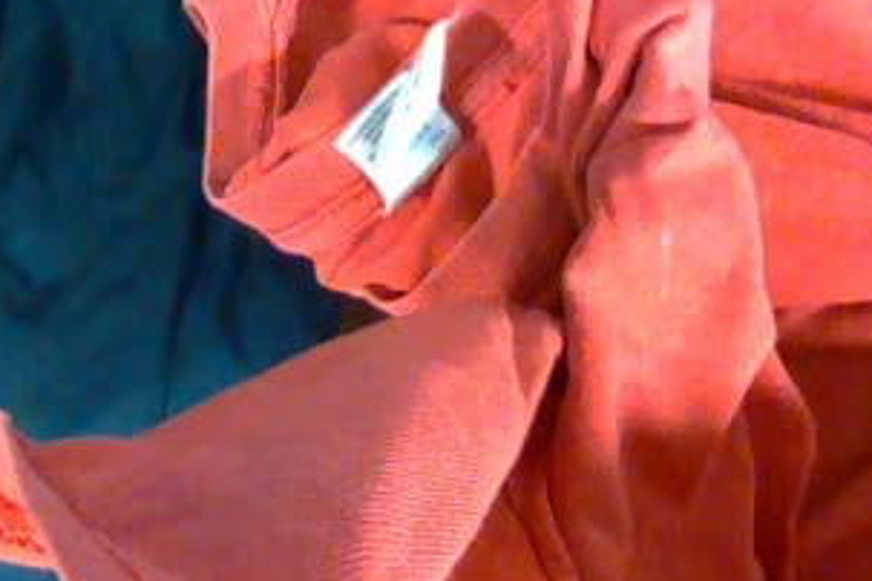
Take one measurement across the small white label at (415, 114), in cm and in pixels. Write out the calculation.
Real span ≈ 2.2 cm
Edges: (383, 87), (453, 147)
Span in the image = √((453 - 383)² + (147 - 87)²) = 92 px
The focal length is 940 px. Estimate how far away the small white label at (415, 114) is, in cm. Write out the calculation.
Depth = focal length · real span / span in the image = 940 · 2.2 / 92 = 22.5 cm
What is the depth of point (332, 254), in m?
0.24
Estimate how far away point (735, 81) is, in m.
0.26
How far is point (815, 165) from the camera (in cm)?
25.1
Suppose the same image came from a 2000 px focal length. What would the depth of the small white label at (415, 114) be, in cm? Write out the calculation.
Depth = focal length · real span / span in the image = 2000 · 2.2 / 92 = 47.8 cm
